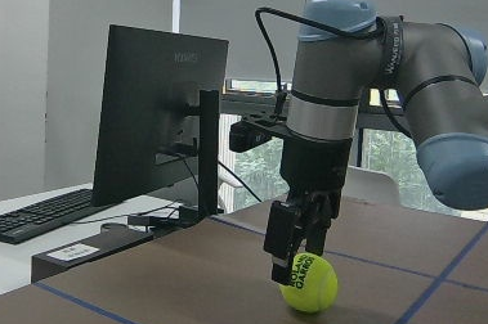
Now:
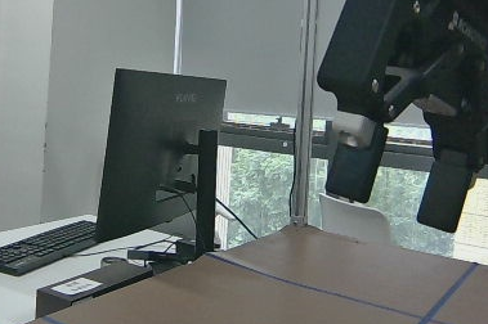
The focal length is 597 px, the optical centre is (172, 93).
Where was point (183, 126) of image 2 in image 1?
[183, 87]
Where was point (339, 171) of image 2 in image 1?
moved
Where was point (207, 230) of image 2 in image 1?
[209, 193]
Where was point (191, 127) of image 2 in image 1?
[191, 88]
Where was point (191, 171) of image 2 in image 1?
[192, 134]
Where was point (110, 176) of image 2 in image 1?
[105, 138]
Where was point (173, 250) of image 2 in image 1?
[175, 215]
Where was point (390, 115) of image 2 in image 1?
moved
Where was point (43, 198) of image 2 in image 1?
[45, 168]
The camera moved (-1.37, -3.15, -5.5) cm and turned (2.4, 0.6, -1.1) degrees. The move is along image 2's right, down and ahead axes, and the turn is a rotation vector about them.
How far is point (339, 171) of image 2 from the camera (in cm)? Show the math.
In image 1: it moved, so can't triangulate
Depth by eye ≈ 31.9 cm
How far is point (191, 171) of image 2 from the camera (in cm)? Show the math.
In image 1: (192, 134)
Lens distortion: small
Corrected for the turn = (192, 134) rotated by (-2.4, -0.6, 1.1) degrees = (185, 160)
Shift in y = 160 - 171 = -11 px
Pixels from centre = 160 - 93 = 67 px
Depth = (focal length · move down - pixels from centre · move ahead) / shift = (597 · (-3.15) - 67 · (-5.5)) / (-11) = (-1880.55 - (-368.5)) / (-11) = -1512.05 / (-11) = 137.5 cm
